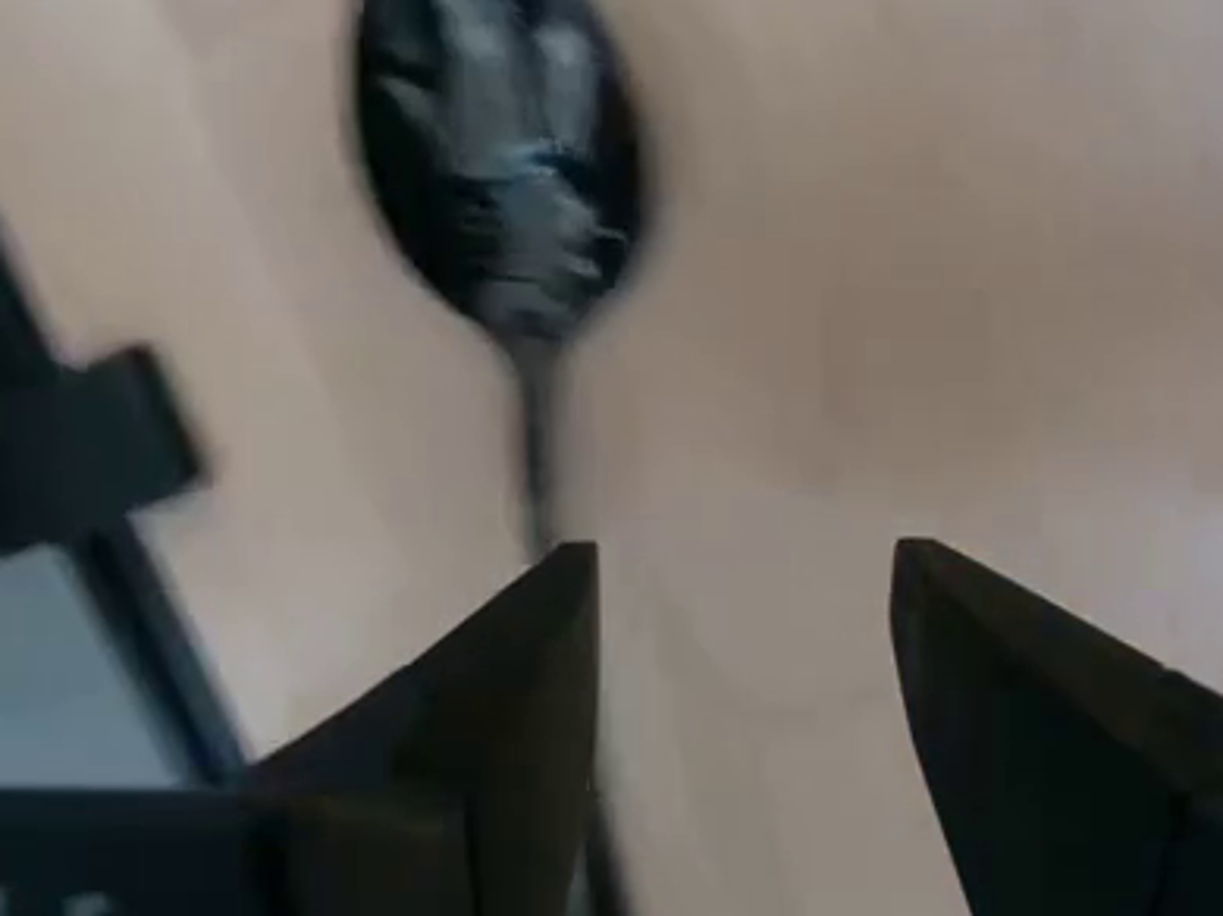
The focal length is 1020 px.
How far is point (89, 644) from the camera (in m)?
0.176
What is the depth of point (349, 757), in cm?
6.2
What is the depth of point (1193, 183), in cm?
11.8
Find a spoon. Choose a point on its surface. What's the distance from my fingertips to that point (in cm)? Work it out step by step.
Where the fingertips would meet: at (745, 579), depth ~ 10.9 cm
Spoon: at (497, 136), depth ~ 12.5 cm
Ahead = object depth - fingertip depth = 12.5 - 10.9 = 1.6 cm
Right of the fingertips ~ -2.9 cm
Down from the fingertips ~ -5.2 cm
Straight-line distance = sqrt(ahead**2 + right**2 + down**2) = sqrt(1.6**2 + (-2.9)**2 + (-5.2)**2) = 6.2 cm
